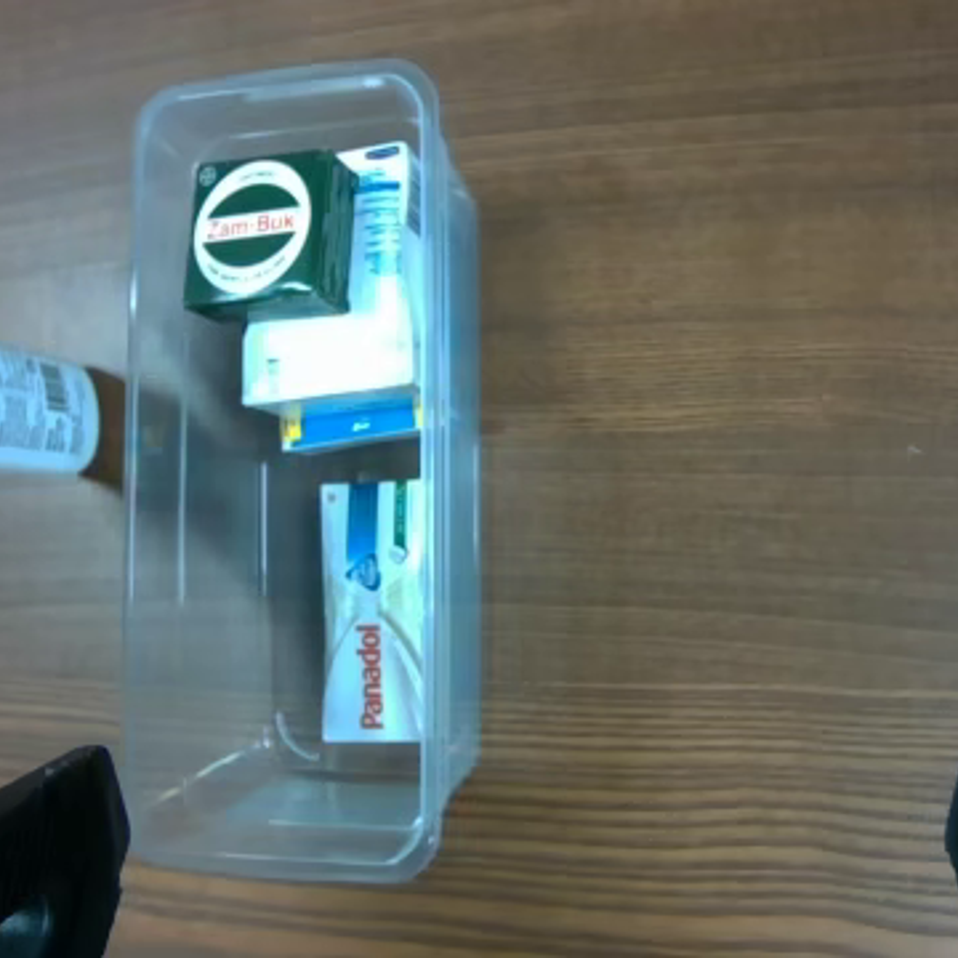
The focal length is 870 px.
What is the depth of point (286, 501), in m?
0.441
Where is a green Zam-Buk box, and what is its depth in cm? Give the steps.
Pixel: (275, 200)
Opposite edges: (270, 158), (270, 318)
Apparent size = 318 − 158 = 160 px
True size ≈ 6.4 cm
Depth = focal length × true size ÷ apparent size = 870 × 6.4 ÷ 160 = 34.8 cm
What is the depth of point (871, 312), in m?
0.397
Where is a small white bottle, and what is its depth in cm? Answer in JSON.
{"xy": [38, 429], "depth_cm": 42.1}
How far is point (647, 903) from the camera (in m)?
0.396
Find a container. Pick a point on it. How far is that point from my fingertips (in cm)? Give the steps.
Where the fingertips would meet: at (556, 793), depth ≈ 9.5 cm
Container: at (262, 802), depth ≈ 38.9 cm
Forward = object depth − fingertip depth = 38.9 − 9.5 = 29.4 cm
Right of the fingertips ≈ -13.4 cm
Down from the fingertips ≈ 11.2 cm
Total distance = √(forward² + right² + down²) = √(29.4² + (-13.4)² + 11.2²) = 34.2 cm
